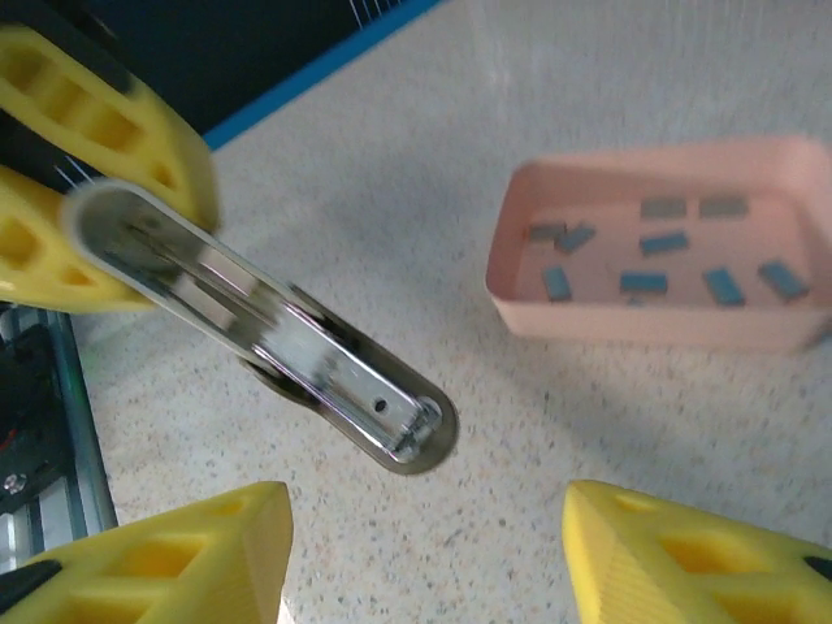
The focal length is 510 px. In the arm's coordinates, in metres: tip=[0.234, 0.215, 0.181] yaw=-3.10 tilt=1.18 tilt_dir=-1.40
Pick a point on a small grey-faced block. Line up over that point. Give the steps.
Small grey-faced block: pixel (654, 207)
Where the gripper would land: below the picture
Gap right in the picture ~ 0.116 m
Gap up in the picture ~ 0.245 m
Picture right, in the arm's axes = (cos(yaw), sin(yaw)) = (cos(-3.10), sin(-3.10)) = (-0.999, -0.042)
Picture up, in the arm's axes = (-sin(yaw), cos(yaw)) = (0.042, -0.999)
Move = gap right * picture right + gap up * picture up = 0.116 * (-0.999, -0.042) + 0.245 * (0.042, -0.999) = (-0.106, -0.250) m
New position = tip + move = (0.234, 0.215) + (-0.106, -0.250) = (0.128, -0.035) m
Length of the move = sqrt((-0.106)**2 + (-0.250)**2) = 0.272 m
Lined up already (within 0.02 m)? 0.272 >= 0.02, so no
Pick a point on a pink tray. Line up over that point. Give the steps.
Pink tray: pixel (781, 174)
Where the gripper would land: below the picture
Gap right in the picture ~ 0.186 m
Gap up in the picture ~ 0.230 m
Picture right, in the arm's axes = (cos(yaw), sin(yaw)) = (cos(-3.10), sin(-3.10)) = (-0.999, -0.042)
Picture up, in the arm's axes = (-sin(yaw), cos(yaw)) = (0.042, -0.999)
Move = gap right * picture right + gap up * picture up = 0.186 * (-0.999, -0.042) + 0.230 * (0.042, -0.999) = (-0.176, -0.238) m
New position = tip + move = (0.234, 0.215) + (-0.176, -0.238) = (0.058, -0.023) m
Length of the move = sqrt((-0.176)**2 + (-0.238)**2) = 0.296 m
Lined up already (within 0.02 m)? 0.296 >= 0.02, so no
